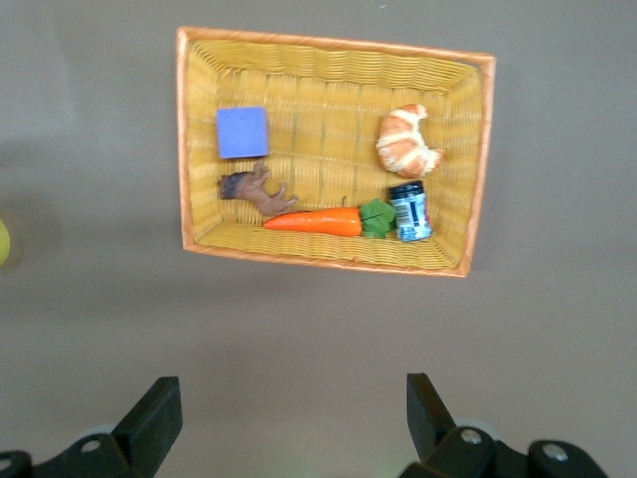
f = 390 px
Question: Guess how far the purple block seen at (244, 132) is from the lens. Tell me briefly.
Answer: Close to 48.9 centimeters.

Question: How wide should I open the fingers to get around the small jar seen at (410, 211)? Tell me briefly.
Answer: 4.1 centimeters

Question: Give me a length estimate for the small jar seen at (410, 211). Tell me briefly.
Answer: Best guess, 7.9 centimeters.

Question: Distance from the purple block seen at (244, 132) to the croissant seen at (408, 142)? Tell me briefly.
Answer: About 21.3 centimeters.

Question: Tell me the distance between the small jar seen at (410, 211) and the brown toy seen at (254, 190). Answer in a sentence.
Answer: The distance is about 21.6 centimeters.

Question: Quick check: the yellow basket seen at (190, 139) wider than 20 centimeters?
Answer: Yes.

